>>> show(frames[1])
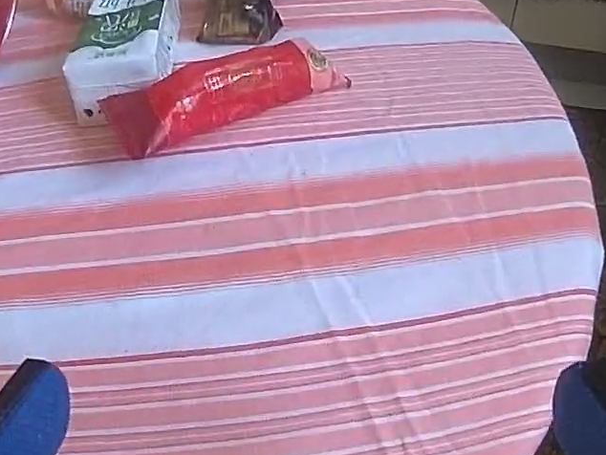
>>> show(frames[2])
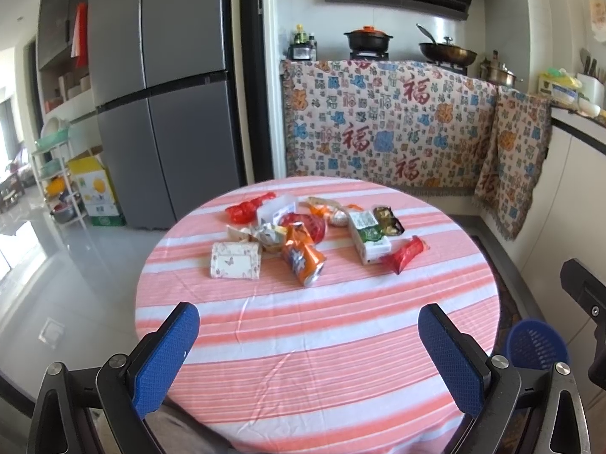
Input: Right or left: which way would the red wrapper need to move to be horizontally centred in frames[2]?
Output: left
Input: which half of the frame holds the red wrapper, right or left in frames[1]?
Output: left
